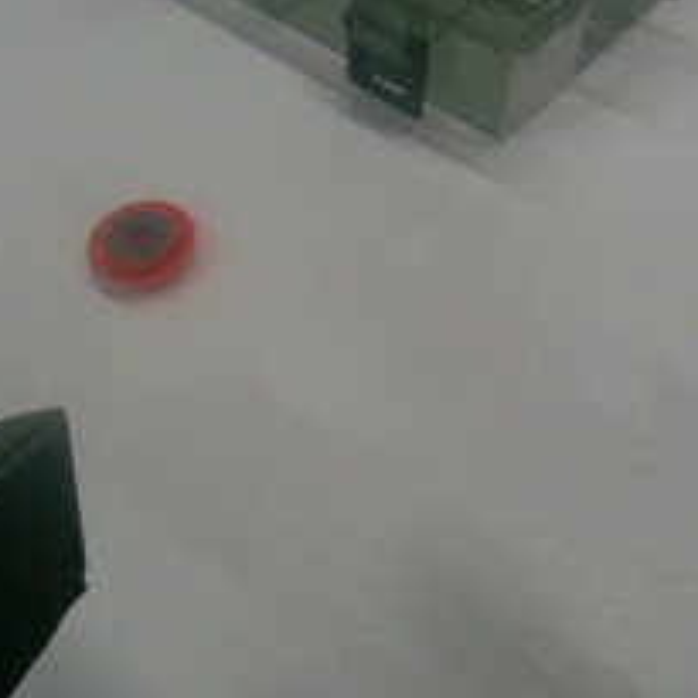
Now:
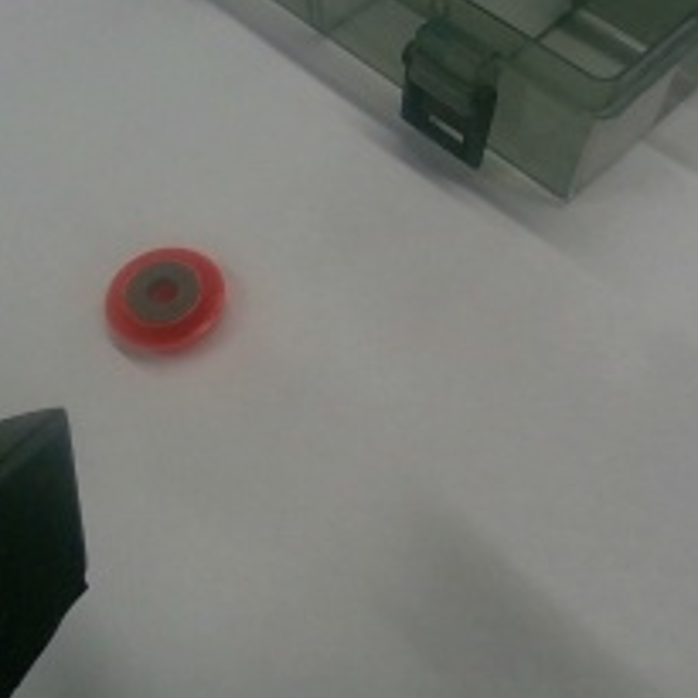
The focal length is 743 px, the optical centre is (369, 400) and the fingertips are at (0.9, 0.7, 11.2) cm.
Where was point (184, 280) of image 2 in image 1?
[158, 227]
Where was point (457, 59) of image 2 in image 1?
[392, 18]
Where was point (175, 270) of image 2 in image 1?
[150, 219]
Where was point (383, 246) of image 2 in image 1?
[337, 191]
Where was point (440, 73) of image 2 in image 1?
[378, 31]
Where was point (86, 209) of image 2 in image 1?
[67, 175]
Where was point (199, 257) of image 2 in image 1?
[171, 206]
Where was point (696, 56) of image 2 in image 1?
[604, 2]
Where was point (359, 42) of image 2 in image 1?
[308, 23]
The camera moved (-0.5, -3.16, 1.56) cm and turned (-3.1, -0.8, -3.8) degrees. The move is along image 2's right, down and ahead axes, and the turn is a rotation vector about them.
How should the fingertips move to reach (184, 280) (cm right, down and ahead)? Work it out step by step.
Same point in image 1: (158, 227)
Lens distortion: small
With the camera's turn undone = (158, 227) rotated by (3.1, 0.8, 3.8) degrees = (180, 171)
Disparity in y = 171 - 280 = -109 px
Pixels from centre = 171 - 400 = -229 px
Depth = (focal length * move down - pixels from centre * move ahead) / disparity = (743 * (-3.16) - (-229) * 1.56) / (-109) = (-2347.88 - (-357.24)) / (-109) = -1990.64 / (-109) = 18.3 cm
Right of the camera = (x - centre x) * depth / focal length = (184 - 369) * 18.3 / 743 = -4.6 cm
Down from the camera = (y - centre y) * depth / focal length = (280 - 400) * 18.3 / 743 = -3.0 cm
From the fingertips = (right, down, depth) - fingertips = (-4.6, -3.0, 18.3) - (0.9, 0.7, 11.2) = (-5.5, -3.7, 7.1) cm
Between the fingers? no
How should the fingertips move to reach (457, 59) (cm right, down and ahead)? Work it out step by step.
Same point in image 1: (392, 18)
Lens distortion: small
With the camera's turn undone = (392, 18) rotated by (3.1, 0.8, 3.8) degrees = (431, -32)
Disparity in y = -32 - 59 = -91 px
Pixels from centre = -32 - 400 = -432 px
Depth = (focal length * move down - pixels from centre * move ahead) / disparity = (743 * (-3.16) - (-432) * 1.56) / (-91) = (-2347.88 - (-673.92)) / (-91) = -1673.96 / (-91) = 18.4 cm
Right of the camera = (x - centre x) * depth / focal length = (457 - 369) * 18.4 / 743 = 2.2 cm
Down from the camera = (y - centre y) * depth / focal length = (59 - 400) * 18.4 / 743 = -8.4 cm
From the fingertips = (right, down, depth) - fingertips = (2.2, -8.4, 18.4) - (0.9, 0.7, 11.2) = (1.3, -9.1, 7.2) cm
Between the fingers? no
